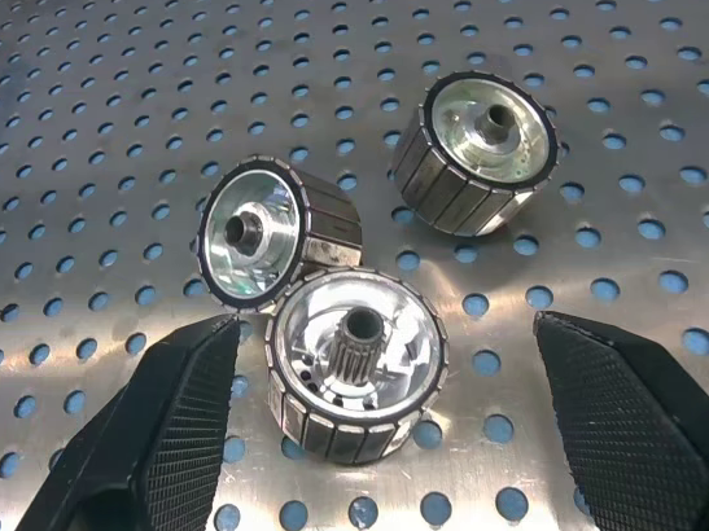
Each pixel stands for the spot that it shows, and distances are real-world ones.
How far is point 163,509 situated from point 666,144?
6.35 inches

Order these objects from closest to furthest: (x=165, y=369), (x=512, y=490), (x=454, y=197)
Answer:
1. (x=165, y=369)
2. (x=512, y=490)
3. (x=454, y=197)

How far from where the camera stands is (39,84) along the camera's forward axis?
0.716 ft

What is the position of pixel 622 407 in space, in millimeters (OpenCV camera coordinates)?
(39, 21, 76)

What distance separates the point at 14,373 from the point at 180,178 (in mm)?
81

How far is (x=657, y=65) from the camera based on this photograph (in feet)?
0.56

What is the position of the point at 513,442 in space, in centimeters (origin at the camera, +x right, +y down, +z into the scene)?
(3.6, 4.0, 11.7)

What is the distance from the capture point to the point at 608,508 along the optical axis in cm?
7.9

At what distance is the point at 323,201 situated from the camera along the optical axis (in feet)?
0.42

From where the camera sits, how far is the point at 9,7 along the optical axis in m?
0.26

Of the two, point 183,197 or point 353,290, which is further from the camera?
point 183,197

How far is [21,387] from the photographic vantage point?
143mm

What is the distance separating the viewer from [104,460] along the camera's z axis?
59mm

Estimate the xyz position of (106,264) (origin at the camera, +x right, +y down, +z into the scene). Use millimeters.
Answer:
(-81, 0, 162)

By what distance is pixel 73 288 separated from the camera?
15.9 cm

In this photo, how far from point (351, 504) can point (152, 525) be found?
0.06m

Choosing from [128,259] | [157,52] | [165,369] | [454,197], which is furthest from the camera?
[157,52]

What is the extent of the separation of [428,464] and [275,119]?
128mm

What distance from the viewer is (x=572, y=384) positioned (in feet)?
0.30

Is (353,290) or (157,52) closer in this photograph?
(353,290)

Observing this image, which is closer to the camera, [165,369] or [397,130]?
[165,369]

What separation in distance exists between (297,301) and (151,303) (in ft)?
0.21

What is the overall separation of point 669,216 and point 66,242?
18.5 cm
